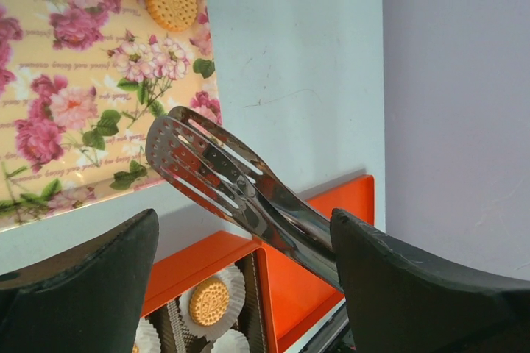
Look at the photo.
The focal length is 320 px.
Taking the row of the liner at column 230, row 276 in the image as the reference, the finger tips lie above it.
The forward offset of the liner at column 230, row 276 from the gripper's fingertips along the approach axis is 2.1 inches.
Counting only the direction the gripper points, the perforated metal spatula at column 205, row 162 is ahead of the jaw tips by 0.9 inches.
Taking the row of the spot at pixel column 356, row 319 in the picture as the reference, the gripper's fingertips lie above it.
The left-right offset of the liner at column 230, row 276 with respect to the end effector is 0.6 inches to the left.
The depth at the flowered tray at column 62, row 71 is 8.9 inches.
